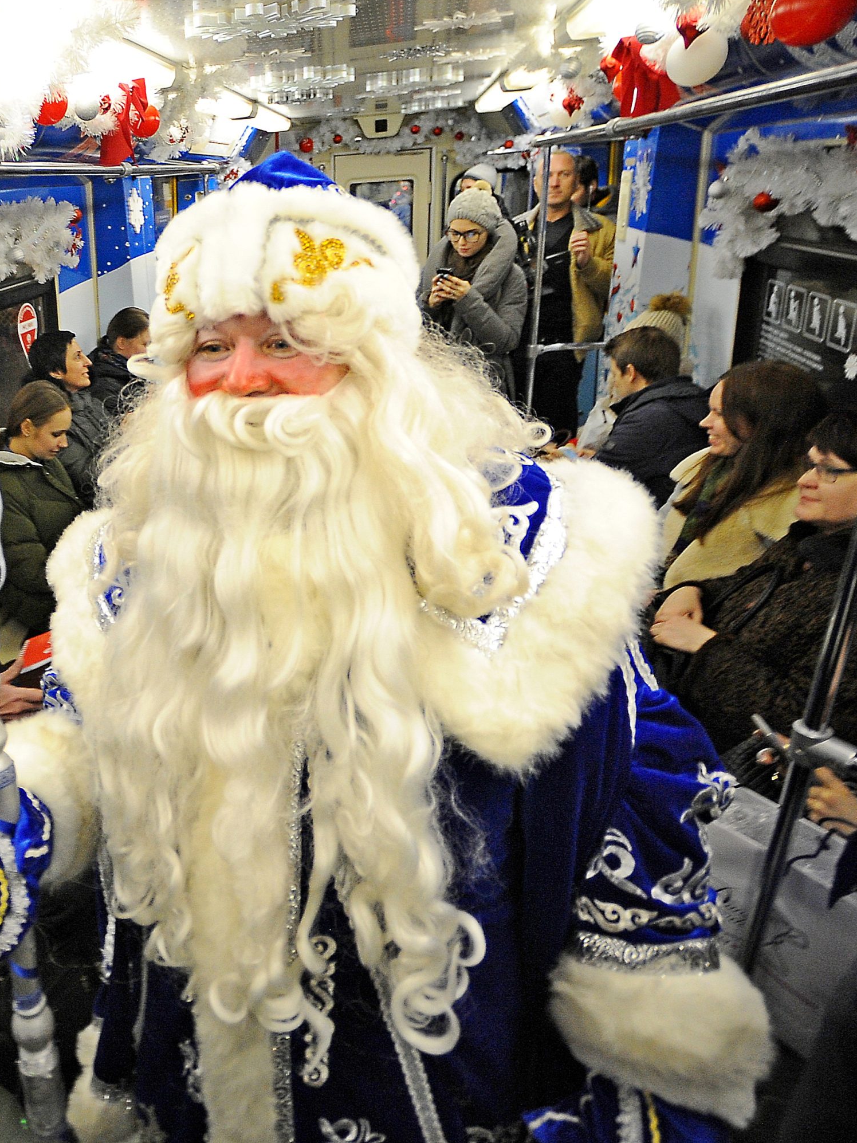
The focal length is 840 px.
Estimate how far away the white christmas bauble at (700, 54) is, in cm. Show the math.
Opposite edges: (666, 57), (726, 57)
True size: about 21.2 cm
Size in the image = 726 - 666 = 60 px
Depth = focal length * true size / size in the image = 840 * 21.2 / 60 = 296.8 cm
